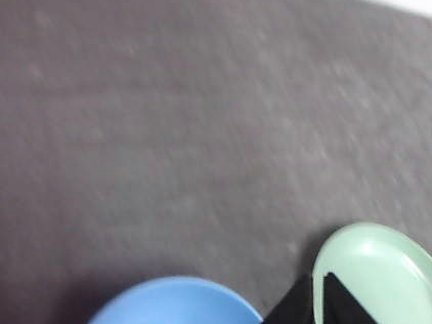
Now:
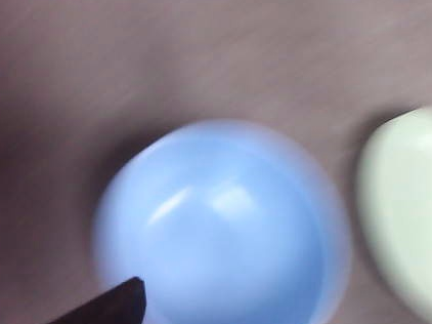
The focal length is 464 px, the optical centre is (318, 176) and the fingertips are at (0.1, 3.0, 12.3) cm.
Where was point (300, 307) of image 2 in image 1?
out of view
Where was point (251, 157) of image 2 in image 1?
[201, 301]
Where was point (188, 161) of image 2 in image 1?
[142, 315]
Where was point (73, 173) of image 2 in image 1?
out of view
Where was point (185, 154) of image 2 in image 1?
[138, 309]
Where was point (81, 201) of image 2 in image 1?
out of view
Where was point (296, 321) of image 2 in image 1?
out of view
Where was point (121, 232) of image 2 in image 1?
out of view
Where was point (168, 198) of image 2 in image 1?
out of view
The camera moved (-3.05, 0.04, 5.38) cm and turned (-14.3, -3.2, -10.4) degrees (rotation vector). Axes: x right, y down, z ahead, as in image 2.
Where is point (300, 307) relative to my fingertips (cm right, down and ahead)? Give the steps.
Same point in image 1: out of view, so can't triangulate
Estimated depth ≈ 29.6 cm
Right of the camera = (x - centre x) × depth / focal length = (300 - 318) × 29.6 / 464 = -1.1 cm
Down from the camera = (y - centre y) × depth / focal length = (307 - 176) × 29.6 / 464 = 8.4 cm
From the fingertips = (right, down, depth) - fingertips = (-1.1, 8.4, 29.6) - (0.1, 3.0, 12.3) = (-1.2, 5.4, 17.3) cm
Is that point where the fingertips would close? no
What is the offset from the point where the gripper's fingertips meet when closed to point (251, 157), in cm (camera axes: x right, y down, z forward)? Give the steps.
Same point in image 1: (201, 301)
Lens distortion: small
With the camera's turn undone = (201, 301) rotated by (14.3, 3.2, 10.4) degrees = (222, 162)
Disparity in x = 222 - 251 = -29 px
Pixels from centre = 222 - 318 = -96 px
Depth = (focal length × move right - pixels from centre × move ahead) / disparity = (464 × (-3.05) - (-96) × 5.38) / (-29) = (-1415.2 - (-516.48)) / (-29) = -898.72 / (-29) = 31.0 cm
Right of the camera = (x - centre x) × depth / focal length = (251 - 318) × 31.0 / 464 = -4.5 cm
Down from the camera = (y - centre y) × depth / focal length = (157 - 176) × 31.0 / 464 = -1.3 cm
From the fingertips = (right, down, depth) - fingertips = (-4.5, -1.3, 31.0) - (0.1, 3.0, 12.3) = (-4.6, -4.3, 18.7) cm
Is that point where the fingertips would close? no
